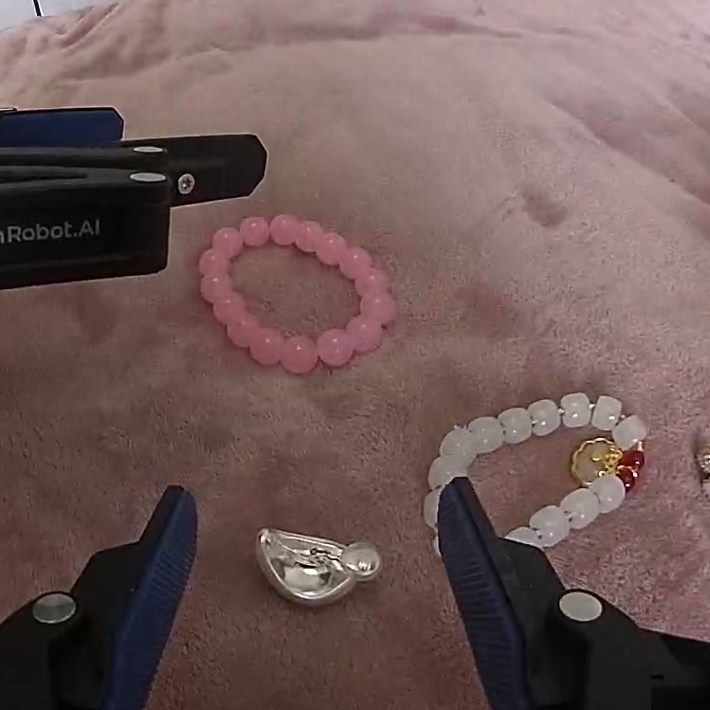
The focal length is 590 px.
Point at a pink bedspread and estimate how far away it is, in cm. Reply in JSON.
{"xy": [591, 177], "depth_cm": 26.0}
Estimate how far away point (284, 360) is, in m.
0.188
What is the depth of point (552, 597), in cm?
7.4
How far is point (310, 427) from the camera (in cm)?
17.0
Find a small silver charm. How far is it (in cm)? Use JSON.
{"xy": [312, 572], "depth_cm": 13.2}
